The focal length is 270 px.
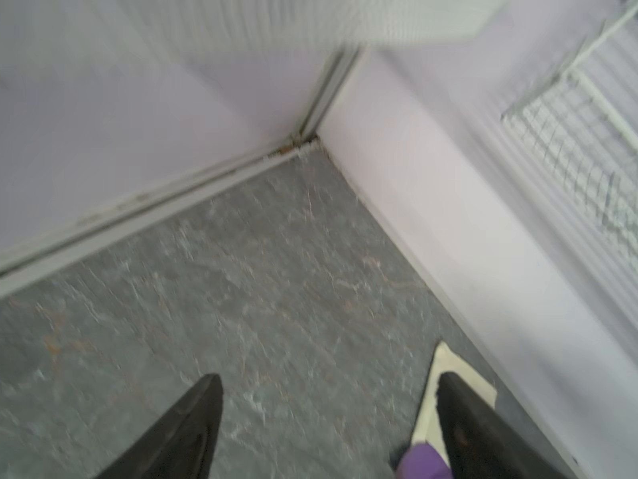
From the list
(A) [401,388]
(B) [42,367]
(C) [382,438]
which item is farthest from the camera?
(A) [401,388]

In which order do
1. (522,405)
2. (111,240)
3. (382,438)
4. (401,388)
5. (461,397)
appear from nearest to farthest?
1. (461,397)
2. (111,240)
3. (382,438)
4. (401,388)
5. (522,405)

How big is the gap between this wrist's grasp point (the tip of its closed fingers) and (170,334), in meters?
0.238

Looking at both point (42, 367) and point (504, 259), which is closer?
point (42, 367)

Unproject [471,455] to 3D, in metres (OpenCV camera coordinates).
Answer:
(0.037, 0.049, 0.065)

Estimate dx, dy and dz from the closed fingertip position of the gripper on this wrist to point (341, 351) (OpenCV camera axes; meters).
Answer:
(0.027, 0.084, 0.249)

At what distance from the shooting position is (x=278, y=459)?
0.889 ft

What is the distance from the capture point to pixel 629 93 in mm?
274

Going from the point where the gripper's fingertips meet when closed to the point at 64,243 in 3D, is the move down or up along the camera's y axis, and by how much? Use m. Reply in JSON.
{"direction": "up", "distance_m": 0.046}

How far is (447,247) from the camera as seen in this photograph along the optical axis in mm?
471

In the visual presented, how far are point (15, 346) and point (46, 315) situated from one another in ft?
0.088

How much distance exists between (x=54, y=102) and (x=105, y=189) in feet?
0.311

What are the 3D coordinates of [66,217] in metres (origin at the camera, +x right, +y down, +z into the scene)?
(-0.259, -0.021, 0.281)

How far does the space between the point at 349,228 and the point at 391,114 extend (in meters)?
0.186

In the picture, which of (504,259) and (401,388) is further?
(504,259)

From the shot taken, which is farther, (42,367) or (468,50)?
(468,50)

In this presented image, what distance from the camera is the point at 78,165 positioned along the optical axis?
27.2cm

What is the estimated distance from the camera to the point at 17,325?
23.2 cm

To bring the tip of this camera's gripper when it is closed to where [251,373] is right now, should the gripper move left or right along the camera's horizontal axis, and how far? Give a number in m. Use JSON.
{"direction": "left", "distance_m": 0.073}

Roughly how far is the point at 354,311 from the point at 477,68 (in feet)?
1.107

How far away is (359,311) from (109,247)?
30.5 centimetres

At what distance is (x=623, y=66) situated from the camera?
268mm

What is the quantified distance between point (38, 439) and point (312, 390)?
23.1 cm

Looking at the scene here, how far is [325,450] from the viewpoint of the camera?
0.292m

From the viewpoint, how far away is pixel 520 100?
1.053 feet

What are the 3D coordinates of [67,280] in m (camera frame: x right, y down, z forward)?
(-0.237, 0.036, 0.258)

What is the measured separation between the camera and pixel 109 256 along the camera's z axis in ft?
0.917
